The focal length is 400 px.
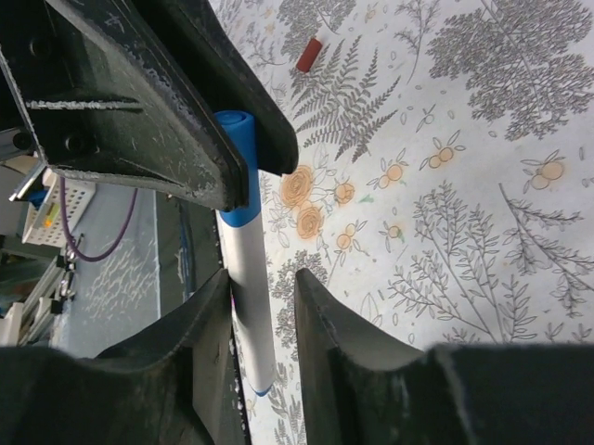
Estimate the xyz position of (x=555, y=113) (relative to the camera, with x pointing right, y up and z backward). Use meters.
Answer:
(0.136, 0.058, -0.224)

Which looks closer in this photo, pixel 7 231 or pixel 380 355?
pixel 380 355

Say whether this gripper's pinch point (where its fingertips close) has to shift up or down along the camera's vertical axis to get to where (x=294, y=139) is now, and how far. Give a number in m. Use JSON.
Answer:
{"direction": "up", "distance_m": 0.042}

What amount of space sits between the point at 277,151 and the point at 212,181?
2.0cm

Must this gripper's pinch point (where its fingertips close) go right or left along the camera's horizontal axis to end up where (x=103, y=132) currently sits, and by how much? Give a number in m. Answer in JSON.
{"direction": "left", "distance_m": 0.050}

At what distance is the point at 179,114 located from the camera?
3.65 inches

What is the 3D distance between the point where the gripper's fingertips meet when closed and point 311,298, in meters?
0.043

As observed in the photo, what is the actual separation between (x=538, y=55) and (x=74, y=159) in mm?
249

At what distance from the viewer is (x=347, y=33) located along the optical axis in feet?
1.196

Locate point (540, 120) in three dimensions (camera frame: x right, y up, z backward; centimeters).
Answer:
(13.1, 5.5, -22.8)

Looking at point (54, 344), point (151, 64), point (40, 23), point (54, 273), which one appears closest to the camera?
point (151, 64)

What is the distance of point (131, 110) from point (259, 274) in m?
0.062

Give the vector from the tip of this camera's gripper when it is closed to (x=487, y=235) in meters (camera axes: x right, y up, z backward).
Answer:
(0.118, 0.013, -0.082)

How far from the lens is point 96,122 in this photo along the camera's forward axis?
0.124 metres

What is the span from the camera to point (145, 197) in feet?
1.967

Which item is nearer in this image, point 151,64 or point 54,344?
point 151,64

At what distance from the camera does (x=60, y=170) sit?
0.125 m

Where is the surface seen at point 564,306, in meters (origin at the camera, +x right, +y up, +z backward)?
(0.125, -0.039, -0.197)

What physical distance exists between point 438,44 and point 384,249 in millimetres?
150

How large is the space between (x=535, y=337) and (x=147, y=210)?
514mm

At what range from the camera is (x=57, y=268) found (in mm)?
805

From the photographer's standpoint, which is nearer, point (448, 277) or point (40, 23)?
point (40, 23)

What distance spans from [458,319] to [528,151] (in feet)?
0.326

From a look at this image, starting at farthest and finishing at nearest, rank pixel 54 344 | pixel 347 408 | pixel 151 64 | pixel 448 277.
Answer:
1. pixel 54 344
2. pixel 448 277
3. pixel 151 64
4. pixel 347 408

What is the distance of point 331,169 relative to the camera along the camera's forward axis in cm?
33.2

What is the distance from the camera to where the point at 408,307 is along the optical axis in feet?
0.825

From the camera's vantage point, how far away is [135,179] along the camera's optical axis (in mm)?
114
